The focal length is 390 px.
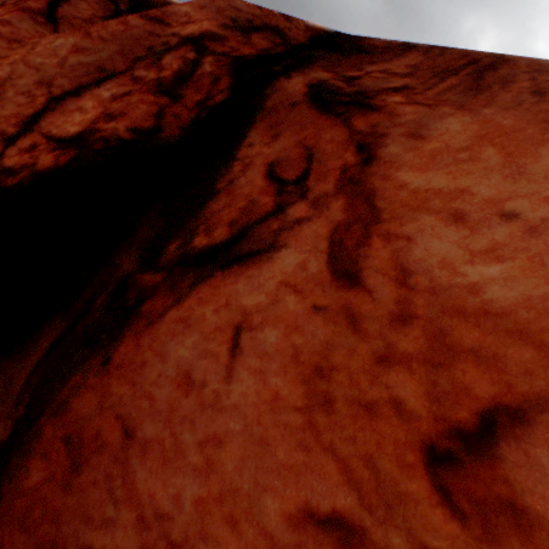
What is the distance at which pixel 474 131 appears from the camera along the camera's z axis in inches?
135

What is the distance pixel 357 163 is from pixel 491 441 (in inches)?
103

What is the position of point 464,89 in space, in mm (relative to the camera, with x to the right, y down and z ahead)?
(2012, -1959, 3812)

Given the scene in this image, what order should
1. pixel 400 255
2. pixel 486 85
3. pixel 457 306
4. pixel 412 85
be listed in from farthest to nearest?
pixel 412 85, pixel 486 85, pixel 400 255, pixel 457 306

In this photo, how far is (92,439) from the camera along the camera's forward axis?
3957mm

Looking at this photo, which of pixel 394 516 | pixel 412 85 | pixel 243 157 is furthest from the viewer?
pixel 243 157

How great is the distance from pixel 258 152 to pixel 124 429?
10.5ft

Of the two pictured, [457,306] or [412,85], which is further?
[412,85]

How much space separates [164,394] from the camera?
3.73 meters

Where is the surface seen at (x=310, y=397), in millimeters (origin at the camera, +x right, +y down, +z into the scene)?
(285, 926, 3001)

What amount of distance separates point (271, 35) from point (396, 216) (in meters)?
3.31

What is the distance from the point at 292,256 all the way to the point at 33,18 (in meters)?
5.59

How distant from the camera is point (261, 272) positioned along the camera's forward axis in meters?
3.76

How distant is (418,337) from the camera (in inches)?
109

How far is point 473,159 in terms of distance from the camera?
10.8 feet

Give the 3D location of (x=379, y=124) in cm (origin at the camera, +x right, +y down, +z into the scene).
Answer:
(110, -156, 386)

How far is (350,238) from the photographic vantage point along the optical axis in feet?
11.2

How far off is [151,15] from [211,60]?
134 cm

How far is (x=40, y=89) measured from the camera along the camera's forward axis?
5.11m

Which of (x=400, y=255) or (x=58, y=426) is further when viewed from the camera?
(x=58, y=426)

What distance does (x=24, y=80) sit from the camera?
5.13 m

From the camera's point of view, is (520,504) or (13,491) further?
(13,491)

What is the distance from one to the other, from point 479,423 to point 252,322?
1.95 m
